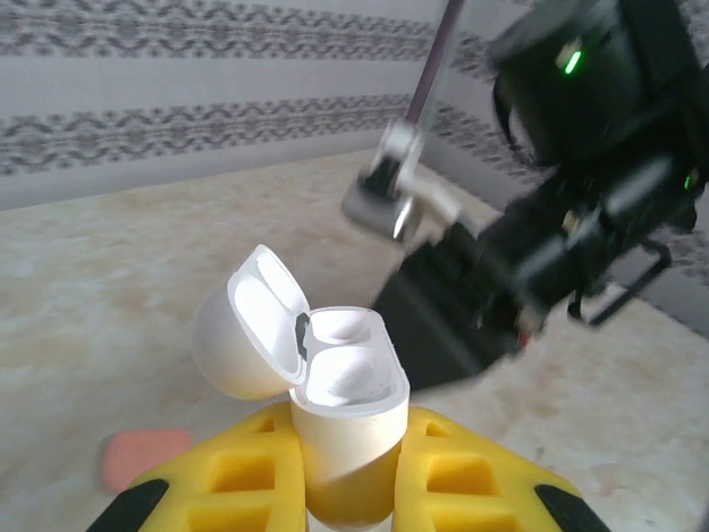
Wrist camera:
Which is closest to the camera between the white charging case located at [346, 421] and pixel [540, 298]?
the white charging case located at [346, 421]

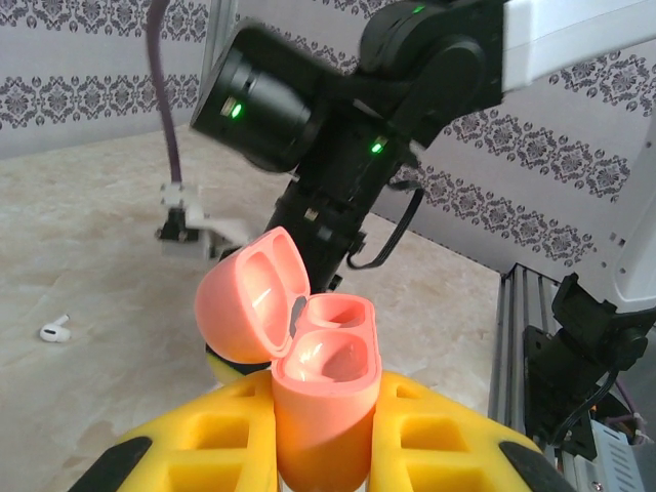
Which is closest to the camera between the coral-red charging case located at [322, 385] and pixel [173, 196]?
the coral-red charging case located at [322, 385]

